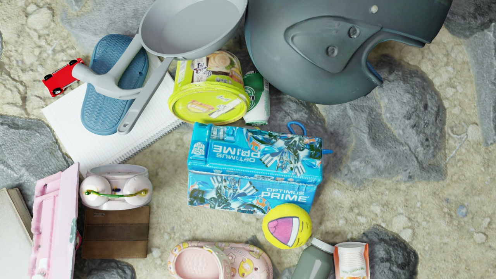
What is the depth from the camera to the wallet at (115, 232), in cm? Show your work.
Edge pixels: (83, 231), (148, 231)
Actual size across the view ≈ 12.3 cm
Size in the image = 148 - 83 = 65 px
Focal length ≈ 360 px
Depth = focal length × actual size / size in the image = 360 × 12.3 / 65 = 68.1 cm
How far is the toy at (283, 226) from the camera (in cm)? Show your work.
Edge pixels: (261, 226), (311, 226)
Actual size across the view ≈ 9.4 cm
Size in the image = 311 - 261 = 50 px
Depth = focal length × actual size / size in the image = 360 × 9.4 / 50 = 67.7 cm
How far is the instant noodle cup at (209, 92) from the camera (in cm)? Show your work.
Edge pixels: (167, 101), (250, 101)
Actual size across the view ≈ 15.1 cm
Size in the image = 250 - 167 = 83 px
Depth = focal length × actual size / size in the image = 360 × 15.1 / 83 = 65.5 cm
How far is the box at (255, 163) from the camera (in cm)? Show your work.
Edge pixels: (186, 163), (322, 177)
Actual size across the view ≈ 25.2 cm
Size in the image = √((322 - 186)² + (177 - 163)²) = 137 px
Depth = focal length × actual size / size in the image = 360 × 25.2 / 137 = 66.2 cm
